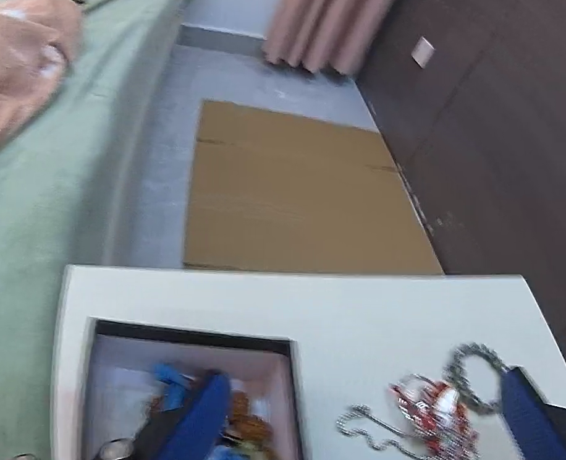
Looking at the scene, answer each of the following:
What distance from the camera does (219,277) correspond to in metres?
0.27

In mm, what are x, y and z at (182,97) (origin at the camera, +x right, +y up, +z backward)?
(-363, 458, -1244)

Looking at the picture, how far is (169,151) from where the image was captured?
1.05m

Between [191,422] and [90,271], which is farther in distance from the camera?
[90,271]

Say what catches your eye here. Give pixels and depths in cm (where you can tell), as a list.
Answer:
- green sheet (29, 221)
- black jewelry box (301, 455): 15.2 cm
- white table (412, 307): 30.2 cm
- grey bead bracelet (477, 375)

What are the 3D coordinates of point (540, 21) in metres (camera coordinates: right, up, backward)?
(0.615, 0.566, -0.702)

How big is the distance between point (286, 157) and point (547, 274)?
80.4 cm

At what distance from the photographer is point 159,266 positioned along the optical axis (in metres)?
0.80

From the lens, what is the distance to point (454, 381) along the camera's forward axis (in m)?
0.26

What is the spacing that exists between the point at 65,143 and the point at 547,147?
2.932ft

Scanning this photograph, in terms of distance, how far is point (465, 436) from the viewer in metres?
0.23

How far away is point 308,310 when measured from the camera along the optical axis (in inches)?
10.86

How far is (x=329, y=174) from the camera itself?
1164 millimetres

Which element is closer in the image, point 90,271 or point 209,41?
point 90,271

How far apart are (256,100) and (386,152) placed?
0.52 metres

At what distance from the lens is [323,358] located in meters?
0.25

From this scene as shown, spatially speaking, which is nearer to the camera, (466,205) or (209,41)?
(466,205)

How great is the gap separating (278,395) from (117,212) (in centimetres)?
43.0
